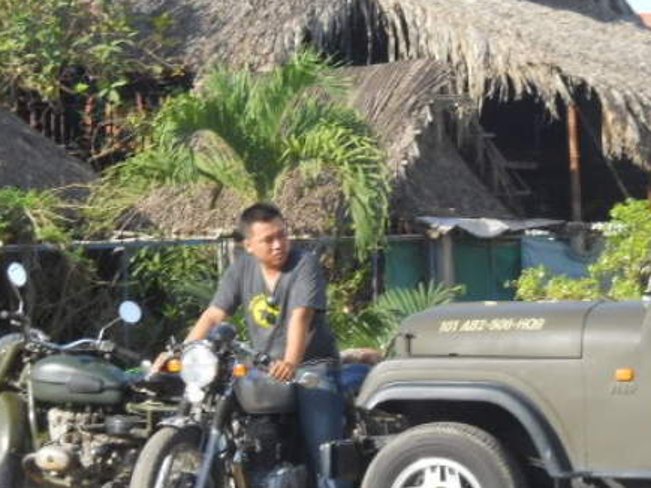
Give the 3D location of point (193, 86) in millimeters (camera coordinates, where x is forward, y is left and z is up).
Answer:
(20054, 1580, 1894)

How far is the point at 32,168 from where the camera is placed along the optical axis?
55.0 ft

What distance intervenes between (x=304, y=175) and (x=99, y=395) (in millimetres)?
6467

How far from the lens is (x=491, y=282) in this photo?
17960 mm

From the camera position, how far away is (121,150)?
65.6ft

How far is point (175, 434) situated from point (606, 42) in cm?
1366

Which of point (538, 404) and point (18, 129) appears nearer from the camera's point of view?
point (538, 404)

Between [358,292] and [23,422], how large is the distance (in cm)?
711

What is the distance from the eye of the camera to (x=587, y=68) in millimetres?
18737

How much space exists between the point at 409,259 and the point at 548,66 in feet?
9.70

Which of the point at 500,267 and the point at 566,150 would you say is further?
the point at 566,150

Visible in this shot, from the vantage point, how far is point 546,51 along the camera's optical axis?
1888cm

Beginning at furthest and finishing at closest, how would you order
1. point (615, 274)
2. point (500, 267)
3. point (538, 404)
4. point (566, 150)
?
point (566, 150) > point (500, 267) > point (615, 274) > point (538, 404)

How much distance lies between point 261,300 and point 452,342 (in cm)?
117

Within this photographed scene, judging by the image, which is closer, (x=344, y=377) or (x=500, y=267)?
(x=344, y=377)

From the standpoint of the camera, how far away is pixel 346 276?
16.1 metres

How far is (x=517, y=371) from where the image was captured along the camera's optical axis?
7.83 meters

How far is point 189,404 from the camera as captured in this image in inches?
329

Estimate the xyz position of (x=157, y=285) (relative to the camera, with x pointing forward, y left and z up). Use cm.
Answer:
(1652, 166, -41)

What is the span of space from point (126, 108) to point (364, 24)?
322cm

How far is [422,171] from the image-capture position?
18.3 metres

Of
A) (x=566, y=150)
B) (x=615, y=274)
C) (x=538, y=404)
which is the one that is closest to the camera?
(x=538, y=404)

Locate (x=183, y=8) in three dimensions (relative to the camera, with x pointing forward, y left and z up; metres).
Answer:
(21.26, 1.81, 2.99)
